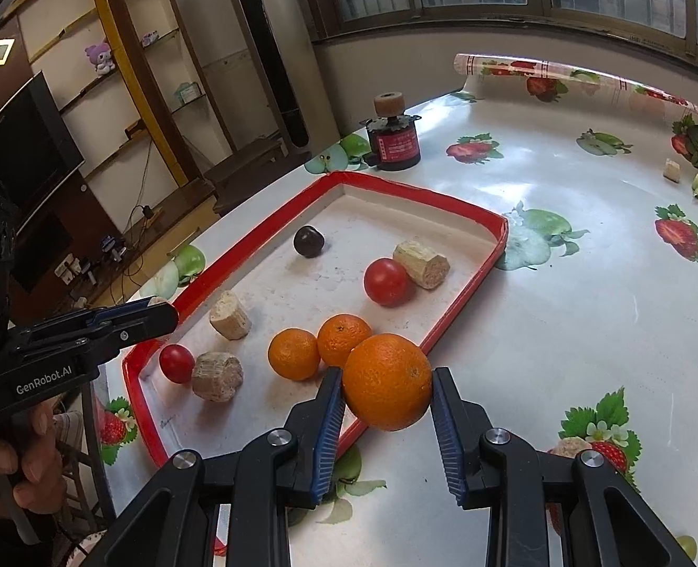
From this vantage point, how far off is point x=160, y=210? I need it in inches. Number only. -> 66.4
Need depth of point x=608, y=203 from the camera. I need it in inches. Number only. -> 9.3
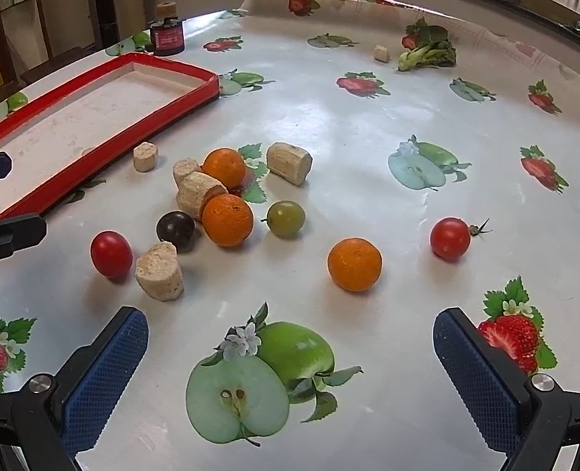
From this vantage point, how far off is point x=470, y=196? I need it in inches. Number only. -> 11.6
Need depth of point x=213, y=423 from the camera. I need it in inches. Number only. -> 6.6
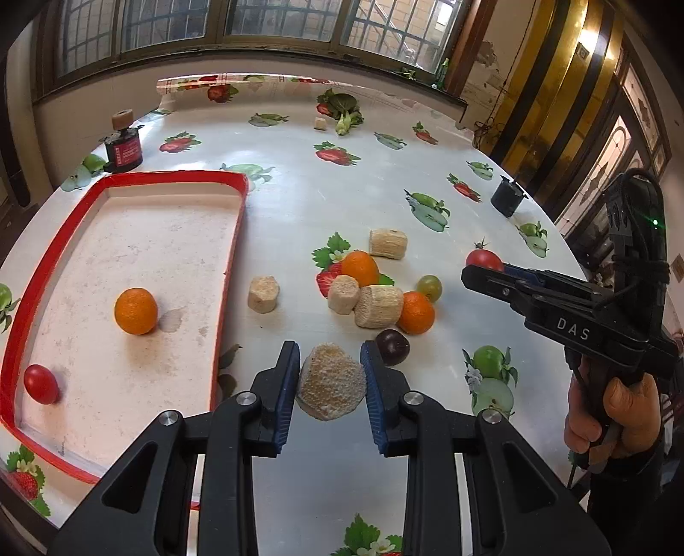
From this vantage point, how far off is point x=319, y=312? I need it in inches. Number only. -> 8.4
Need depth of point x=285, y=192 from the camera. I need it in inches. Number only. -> 11.9
